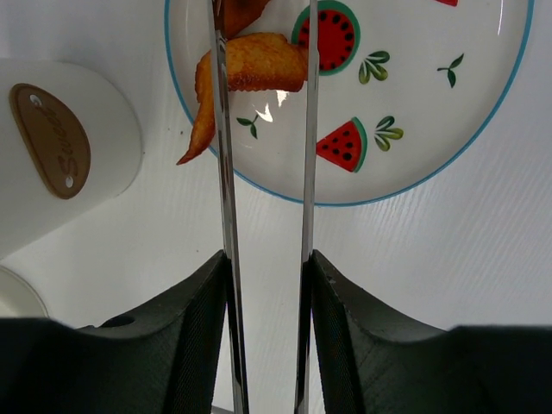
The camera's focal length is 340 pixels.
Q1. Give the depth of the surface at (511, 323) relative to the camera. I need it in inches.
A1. 10.5in

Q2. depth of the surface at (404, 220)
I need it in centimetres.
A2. 24.7cm

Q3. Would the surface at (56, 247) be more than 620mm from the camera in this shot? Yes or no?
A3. no

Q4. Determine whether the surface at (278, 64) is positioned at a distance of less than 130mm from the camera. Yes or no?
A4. no

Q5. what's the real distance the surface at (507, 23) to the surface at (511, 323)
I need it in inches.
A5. 8.7in

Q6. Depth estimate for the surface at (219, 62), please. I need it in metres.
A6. 0.196m

